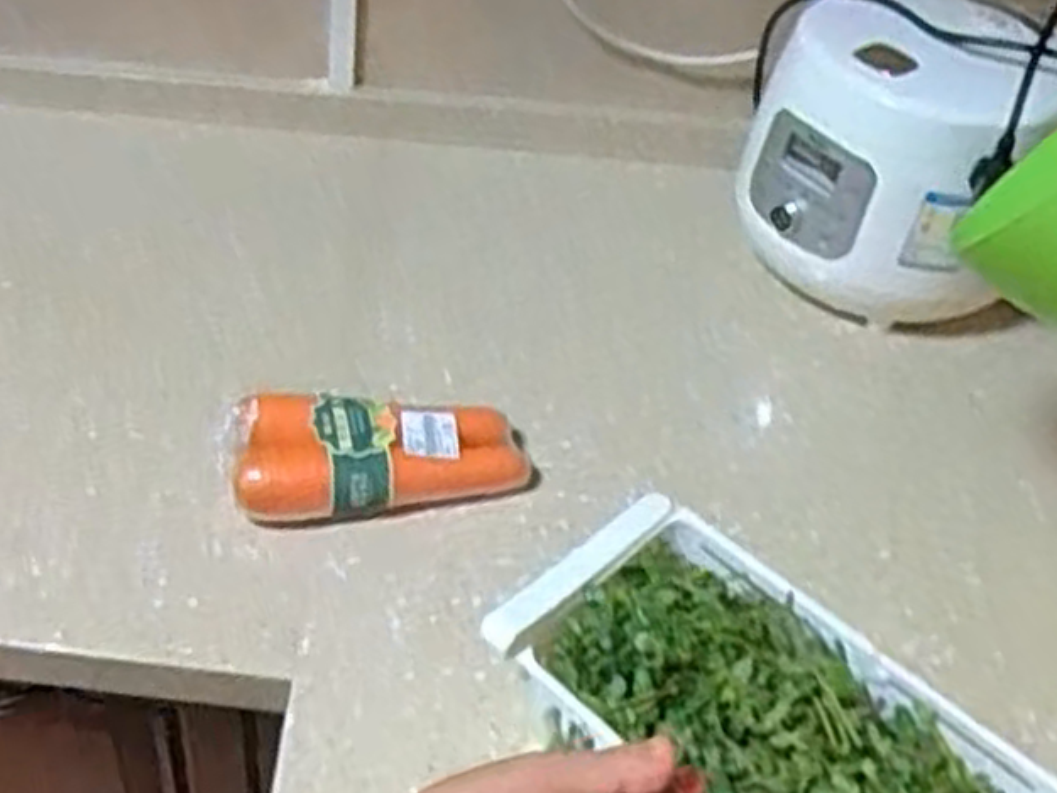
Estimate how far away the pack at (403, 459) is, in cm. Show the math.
Endpoints: (231, 461), (533, 461)
True size ≈ 20.4 cm
Size in pixels = 533 - 231 = 302 px
Focal length ≈ 1160 px
Distance = focal length · true size / size in pixels = 1160 · 20.4 / 302 = 78.4 cm
